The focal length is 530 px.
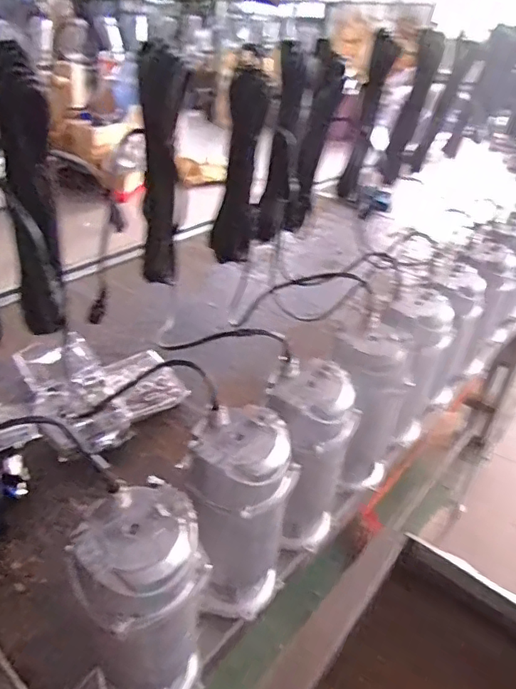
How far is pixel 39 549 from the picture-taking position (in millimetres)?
843

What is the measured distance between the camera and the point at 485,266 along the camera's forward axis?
1.147 meters

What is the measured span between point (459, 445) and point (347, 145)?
51.91 inches

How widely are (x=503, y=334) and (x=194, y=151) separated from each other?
1.023m

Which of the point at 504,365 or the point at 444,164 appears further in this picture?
the point at 444,164

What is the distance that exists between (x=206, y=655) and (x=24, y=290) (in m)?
0.555

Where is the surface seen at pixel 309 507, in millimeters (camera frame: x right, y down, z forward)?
(77, 247, 812)

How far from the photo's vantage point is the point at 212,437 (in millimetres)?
664

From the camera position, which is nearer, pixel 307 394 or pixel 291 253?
pixel 307 394

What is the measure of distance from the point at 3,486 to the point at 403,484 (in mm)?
1429

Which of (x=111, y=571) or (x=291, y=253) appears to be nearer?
(x=111, y=571)

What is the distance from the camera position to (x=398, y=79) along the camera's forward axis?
1.165 m

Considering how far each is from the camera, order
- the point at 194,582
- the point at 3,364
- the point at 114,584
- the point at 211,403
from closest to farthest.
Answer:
the point at 114,584, the point at 194,582, the point at 211,403, the point at 3,364

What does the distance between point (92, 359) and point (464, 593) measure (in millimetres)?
866

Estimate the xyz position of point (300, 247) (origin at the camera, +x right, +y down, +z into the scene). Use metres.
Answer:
(0.145, -0.330, 1.813)

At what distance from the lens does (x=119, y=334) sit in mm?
1358

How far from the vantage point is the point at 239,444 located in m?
0.652

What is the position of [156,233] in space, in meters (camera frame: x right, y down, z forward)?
(-0.161, -0.176, 0.844)

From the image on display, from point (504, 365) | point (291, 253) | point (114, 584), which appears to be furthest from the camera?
point (504, 365)

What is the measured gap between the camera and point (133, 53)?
74.6 centimetres

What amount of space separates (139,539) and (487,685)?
71.1 centimetres

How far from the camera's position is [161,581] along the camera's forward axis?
516 millimetres

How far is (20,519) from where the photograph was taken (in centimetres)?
85.1
